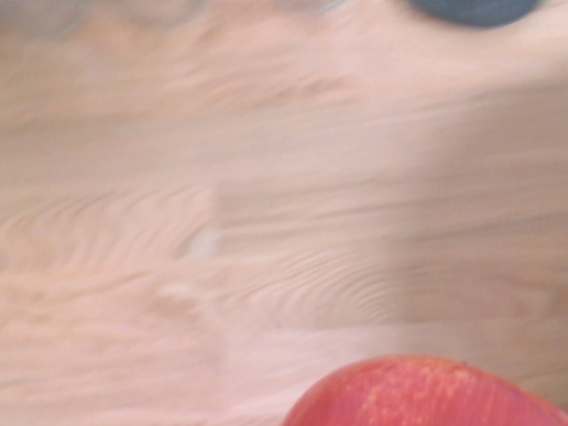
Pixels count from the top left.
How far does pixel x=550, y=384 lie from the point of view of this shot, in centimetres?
36.7 centimetres

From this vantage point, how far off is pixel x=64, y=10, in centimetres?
42.4 centimetres

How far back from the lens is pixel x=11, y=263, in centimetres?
41.3 centimetres

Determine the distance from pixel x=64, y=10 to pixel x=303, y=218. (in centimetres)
20.0 centimetres

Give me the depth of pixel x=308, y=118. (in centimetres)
40.7 centimetres

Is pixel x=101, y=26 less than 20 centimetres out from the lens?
No

